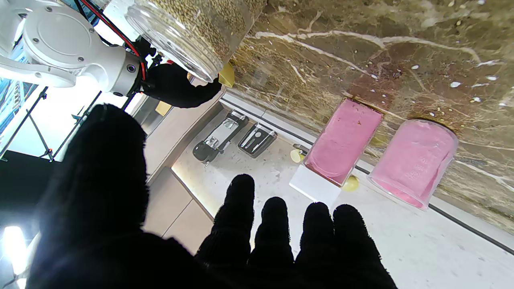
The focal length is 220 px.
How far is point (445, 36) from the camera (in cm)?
13.3
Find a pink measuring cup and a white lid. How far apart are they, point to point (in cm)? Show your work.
Pink measuring cup: at (413, 160), depth ≈ 21.4 cm
White lid: at (315, 184), depth ≈ 26.3 cm
Offset across the image ≈ 9.0 cm
Depth offset = 26.3 - 21.4 = 4.9 cm
Straight-line distance = √(offset across the image² + depth offset²) = √(9.0² + 4.9²) = 10.2 cm
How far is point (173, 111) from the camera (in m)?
0.966
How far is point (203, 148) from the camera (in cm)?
76.6
